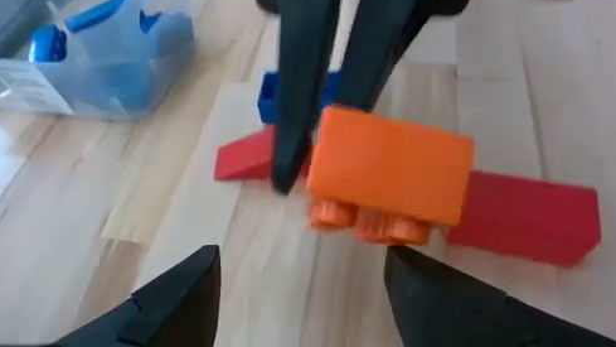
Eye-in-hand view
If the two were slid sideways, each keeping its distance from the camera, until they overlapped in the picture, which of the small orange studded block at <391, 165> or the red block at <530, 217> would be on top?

The small orange studded block

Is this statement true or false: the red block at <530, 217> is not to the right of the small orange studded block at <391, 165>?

False

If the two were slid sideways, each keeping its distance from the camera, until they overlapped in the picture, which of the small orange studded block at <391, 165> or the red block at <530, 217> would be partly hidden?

The red block

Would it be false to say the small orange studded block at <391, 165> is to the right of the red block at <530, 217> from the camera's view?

Yes

